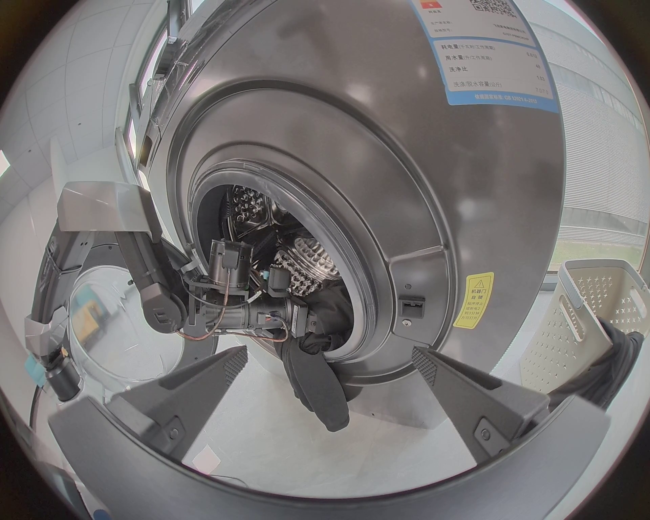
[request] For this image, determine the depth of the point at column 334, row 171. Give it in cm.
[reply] ~11.1 cm.
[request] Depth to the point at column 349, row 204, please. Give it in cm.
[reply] ~12.1 cm.
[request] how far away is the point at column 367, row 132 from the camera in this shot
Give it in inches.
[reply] ~3.3 in.
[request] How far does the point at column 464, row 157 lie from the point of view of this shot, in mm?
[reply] ~66 mm.
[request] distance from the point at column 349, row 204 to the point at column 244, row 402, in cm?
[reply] ~73.4 cm.
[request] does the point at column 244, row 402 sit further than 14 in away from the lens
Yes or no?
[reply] Yes.
